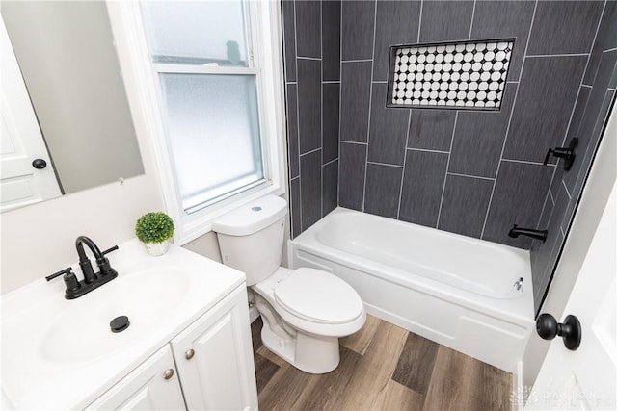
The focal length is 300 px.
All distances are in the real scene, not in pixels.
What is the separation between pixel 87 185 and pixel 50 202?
0.11 metres

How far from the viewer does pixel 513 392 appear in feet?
4.93

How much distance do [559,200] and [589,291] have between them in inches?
45.9

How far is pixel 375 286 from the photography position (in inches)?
74.7

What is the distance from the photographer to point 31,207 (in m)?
0.90

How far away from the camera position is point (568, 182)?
54.7 inches

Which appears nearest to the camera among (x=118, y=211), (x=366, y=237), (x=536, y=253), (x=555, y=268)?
(x=118, y=211)

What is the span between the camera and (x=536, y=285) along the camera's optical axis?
1.59 meters

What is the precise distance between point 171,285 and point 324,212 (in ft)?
4.89

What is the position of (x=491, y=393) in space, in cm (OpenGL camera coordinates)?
(91, -94, -151)

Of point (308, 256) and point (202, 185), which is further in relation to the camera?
point (308, 256)

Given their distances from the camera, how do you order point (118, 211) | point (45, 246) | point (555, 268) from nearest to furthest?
point (45, 246), point (118, 211), point (555, 268)

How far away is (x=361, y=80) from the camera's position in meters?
2.13

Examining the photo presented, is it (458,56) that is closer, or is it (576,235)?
(576,235)

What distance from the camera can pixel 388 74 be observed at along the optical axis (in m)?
2.03

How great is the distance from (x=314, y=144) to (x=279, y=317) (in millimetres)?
1122

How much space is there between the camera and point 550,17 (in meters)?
1.50

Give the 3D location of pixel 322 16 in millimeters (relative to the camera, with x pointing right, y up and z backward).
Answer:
(85, 1154, -1845)

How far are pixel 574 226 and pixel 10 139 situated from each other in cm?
193

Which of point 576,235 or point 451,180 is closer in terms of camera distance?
point 576,235

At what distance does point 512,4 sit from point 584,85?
1.81 feet

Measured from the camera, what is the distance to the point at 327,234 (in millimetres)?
2393

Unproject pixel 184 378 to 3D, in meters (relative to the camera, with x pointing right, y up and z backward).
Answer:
(-0.38, -0.53, -0.93)
